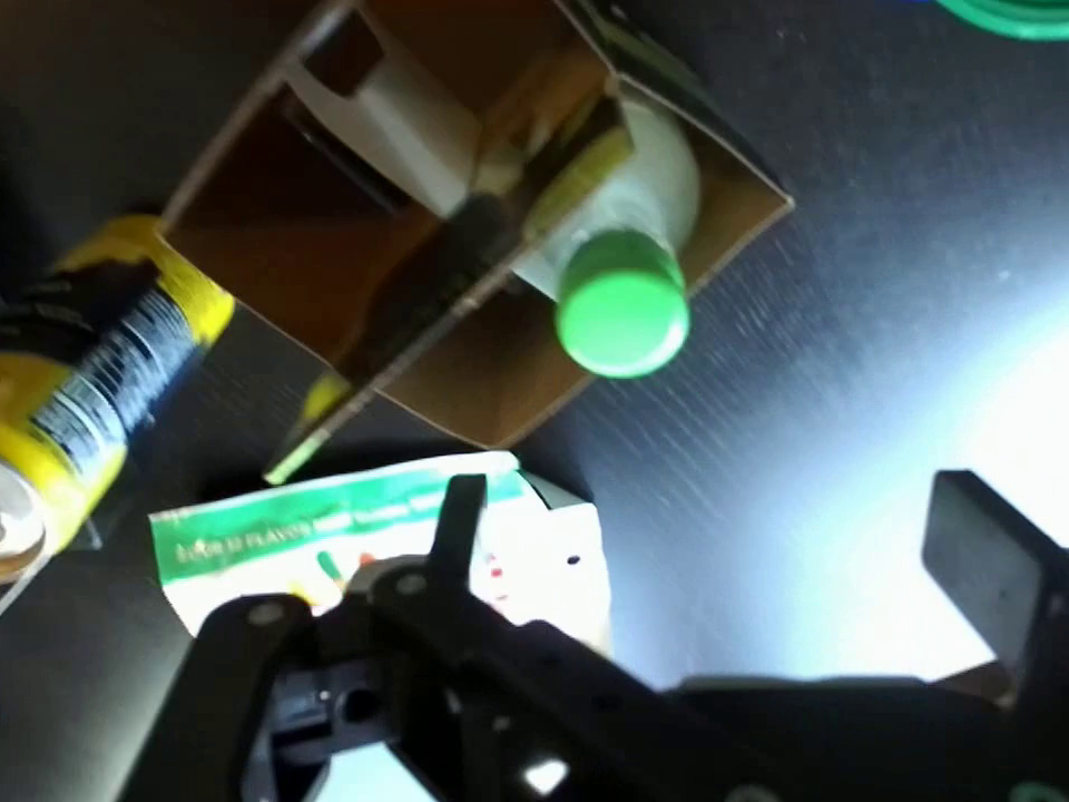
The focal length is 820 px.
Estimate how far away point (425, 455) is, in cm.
39.3
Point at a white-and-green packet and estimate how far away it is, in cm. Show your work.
Pixel: (343, 534)
Opposite edges: (152, 533), (603, 555)
Apparent size = √((603 − 152)² + (555 − 533)²) = 452 px
Real size ≈ 22.1 cm
Depth = focal length × real size ÷ apparent size = 820 × 22.1 ÷ 452 = 40.1 cm
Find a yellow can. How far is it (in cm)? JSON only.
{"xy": [8, 446], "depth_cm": 21.0}
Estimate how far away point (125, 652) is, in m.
0.48
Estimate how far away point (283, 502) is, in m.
0.39
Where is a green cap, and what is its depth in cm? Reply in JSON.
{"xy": [621, 306], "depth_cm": 16.0}
